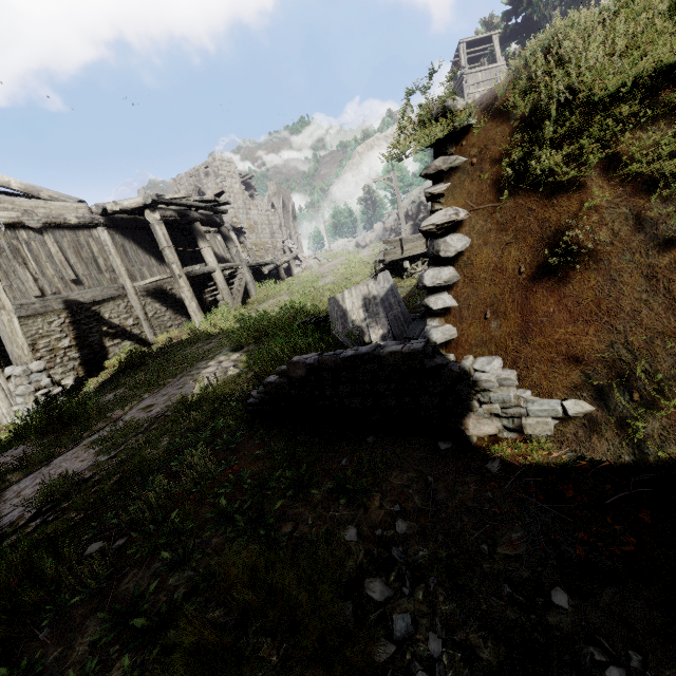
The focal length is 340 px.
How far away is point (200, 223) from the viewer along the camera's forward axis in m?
14.1

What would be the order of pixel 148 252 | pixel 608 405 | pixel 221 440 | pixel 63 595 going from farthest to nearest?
pixel 148 252
pixel 221 440
pixel 63 595
pixel 608 405

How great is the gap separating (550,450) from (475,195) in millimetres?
2313

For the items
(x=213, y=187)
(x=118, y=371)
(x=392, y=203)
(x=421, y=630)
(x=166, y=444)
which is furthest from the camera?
(x=392, y=203)

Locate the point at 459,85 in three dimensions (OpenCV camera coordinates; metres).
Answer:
(9.93, -20.59, 27.52)

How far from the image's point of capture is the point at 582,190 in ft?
8.77

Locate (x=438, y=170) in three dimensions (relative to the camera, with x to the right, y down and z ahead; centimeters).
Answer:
(95, -157, 318)

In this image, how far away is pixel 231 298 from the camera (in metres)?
14.4

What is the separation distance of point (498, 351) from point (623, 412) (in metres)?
1.01

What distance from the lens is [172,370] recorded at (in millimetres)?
7738

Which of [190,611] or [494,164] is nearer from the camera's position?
[190,611]

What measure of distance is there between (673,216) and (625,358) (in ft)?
3.37

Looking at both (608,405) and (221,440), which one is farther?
(221,440)

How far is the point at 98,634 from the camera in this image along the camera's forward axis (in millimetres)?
2223

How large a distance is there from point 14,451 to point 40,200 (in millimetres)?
9107

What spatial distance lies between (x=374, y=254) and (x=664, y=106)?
69.3 ft

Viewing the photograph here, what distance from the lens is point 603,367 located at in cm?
257

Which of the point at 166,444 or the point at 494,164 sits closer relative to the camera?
the point at 494,164

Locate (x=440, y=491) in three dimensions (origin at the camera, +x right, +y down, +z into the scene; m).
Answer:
(0.82, 1.22, 2.69)

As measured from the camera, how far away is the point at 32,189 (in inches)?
461

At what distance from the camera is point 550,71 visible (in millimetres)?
2949

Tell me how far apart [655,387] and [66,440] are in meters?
7.56

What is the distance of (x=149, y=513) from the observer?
330cm
